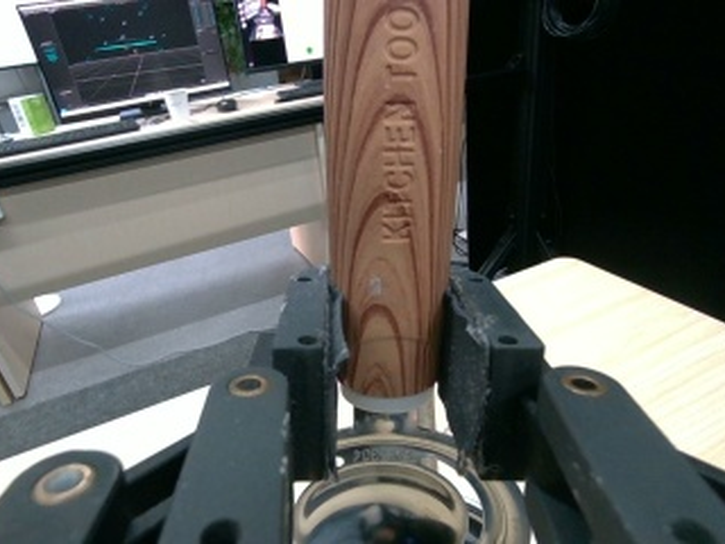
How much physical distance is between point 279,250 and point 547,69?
4.703 ft

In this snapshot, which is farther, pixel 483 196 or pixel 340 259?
pixel 483 196

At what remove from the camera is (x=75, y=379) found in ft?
5.181

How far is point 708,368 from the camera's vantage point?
0.487 m

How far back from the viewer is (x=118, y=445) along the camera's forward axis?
1.494 feet

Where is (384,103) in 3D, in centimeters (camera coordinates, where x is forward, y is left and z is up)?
(8.5, -0.4, 2.9)

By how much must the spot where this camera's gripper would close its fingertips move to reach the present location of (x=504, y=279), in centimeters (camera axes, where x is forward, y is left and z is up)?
(55.4, -18.4, -0.3)

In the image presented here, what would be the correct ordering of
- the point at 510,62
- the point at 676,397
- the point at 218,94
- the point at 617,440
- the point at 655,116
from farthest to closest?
the point at 218,94, the point at 510,62, the point at 655,116, the point at 676,397, the point at 617,440

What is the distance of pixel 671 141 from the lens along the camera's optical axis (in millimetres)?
1102

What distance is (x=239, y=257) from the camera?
2.317 m

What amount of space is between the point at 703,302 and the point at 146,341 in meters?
1.691

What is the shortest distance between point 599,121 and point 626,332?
0.889 metres

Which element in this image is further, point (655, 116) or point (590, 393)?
point (655, 116)

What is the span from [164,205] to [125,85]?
0.462 metres

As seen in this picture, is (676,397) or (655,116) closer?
(676,397)

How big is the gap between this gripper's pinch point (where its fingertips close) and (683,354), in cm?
51.3

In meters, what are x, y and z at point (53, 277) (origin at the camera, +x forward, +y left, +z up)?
(1.435, 0.926, -0.017)

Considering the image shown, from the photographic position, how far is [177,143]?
1049 millimetres

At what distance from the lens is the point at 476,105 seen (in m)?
1.366

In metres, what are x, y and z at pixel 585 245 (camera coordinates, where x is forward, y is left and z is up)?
(1.429, -0.639, 0.075)

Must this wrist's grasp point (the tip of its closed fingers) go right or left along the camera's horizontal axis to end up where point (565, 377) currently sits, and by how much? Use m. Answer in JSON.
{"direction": "right", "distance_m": 0.024}

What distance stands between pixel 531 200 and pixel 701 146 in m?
0.476

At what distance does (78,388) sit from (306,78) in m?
1.390

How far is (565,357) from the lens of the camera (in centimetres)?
51.7

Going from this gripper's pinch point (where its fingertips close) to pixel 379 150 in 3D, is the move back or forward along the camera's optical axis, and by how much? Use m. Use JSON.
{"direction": "back", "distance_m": 0.027}

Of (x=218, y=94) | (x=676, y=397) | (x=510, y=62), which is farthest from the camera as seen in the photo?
(x=218, y=94)

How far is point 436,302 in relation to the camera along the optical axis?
3.77 inches
